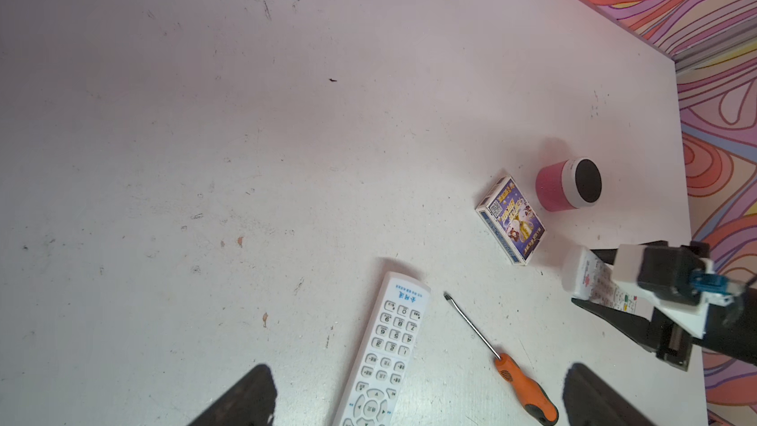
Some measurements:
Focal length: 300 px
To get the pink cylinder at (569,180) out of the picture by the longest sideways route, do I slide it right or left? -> left
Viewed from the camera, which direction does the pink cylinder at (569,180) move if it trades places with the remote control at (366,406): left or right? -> left
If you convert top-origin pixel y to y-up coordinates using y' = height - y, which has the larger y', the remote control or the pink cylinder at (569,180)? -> the pink cylinder
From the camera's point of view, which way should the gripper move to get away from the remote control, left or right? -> right
